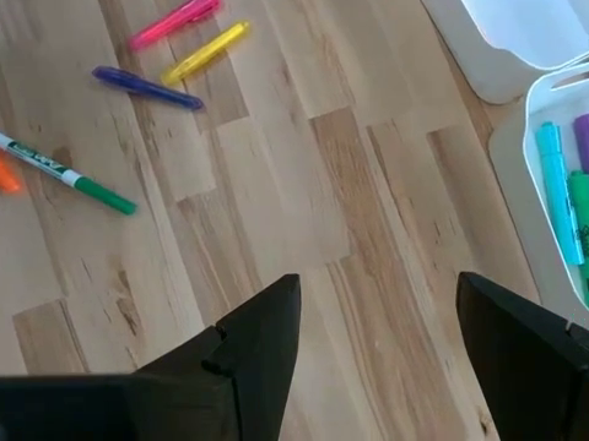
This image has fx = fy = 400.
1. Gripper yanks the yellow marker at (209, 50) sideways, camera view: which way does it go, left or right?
right
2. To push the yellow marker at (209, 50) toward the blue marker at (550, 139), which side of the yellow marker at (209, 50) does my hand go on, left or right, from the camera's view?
left
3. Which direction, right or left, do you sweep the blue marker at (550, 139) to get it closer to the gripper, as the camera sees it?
left
